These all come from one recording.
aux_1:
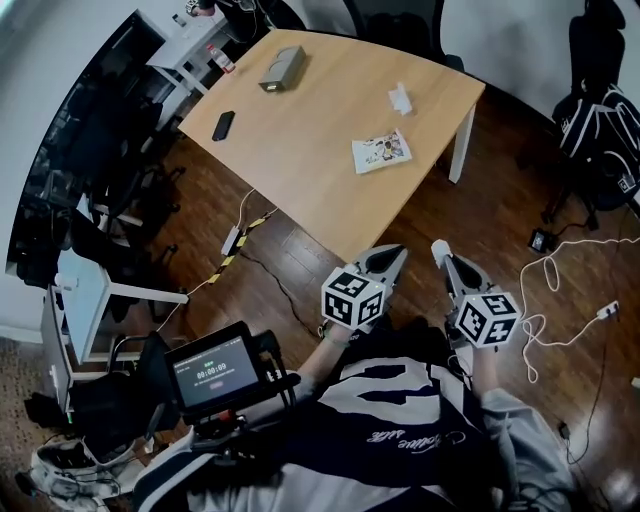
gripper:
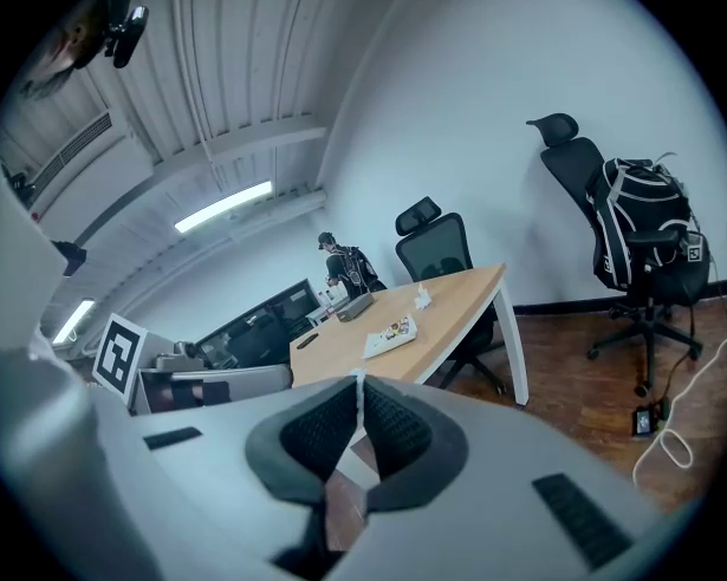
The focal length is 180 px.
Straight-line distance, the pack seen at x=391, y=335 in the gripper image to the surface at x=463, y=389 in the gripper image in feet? 3.1 feet
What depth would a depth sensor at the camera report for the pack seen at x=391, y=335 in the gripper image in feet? 1.5 feet
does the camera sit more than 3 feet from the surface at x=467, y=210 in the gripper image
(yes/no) yes
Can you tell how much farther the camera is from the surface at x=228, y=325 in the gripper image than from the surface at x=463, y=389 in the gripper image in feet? 5.4 feet
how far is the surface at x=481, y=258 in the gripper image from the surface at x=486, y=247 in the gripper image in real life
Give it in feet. 0.4 feet
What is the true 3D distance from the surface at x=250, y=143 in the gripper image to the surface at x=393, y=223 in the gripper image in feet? 5.9 feet
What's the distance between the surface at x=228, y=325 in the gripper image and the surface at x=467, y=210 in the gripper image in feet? 12.1 feet
